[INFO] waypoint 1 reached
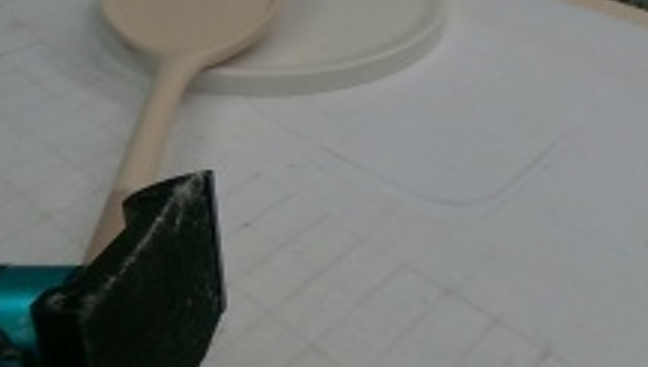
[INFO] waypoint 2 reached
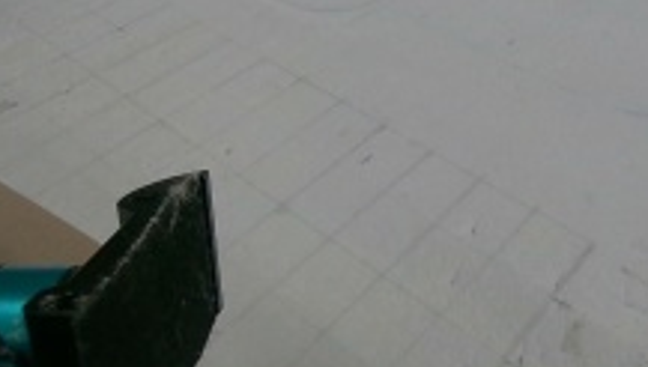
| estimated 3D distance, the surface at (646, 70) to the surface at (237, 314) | 176 mm |
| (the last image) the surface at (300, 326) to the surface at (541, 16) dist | 173 mm |
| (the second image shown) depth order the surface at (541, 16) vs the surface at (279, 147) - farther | the surface at (541, 16) |
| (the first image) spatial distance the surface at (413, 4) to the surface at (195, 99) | 145 mm |
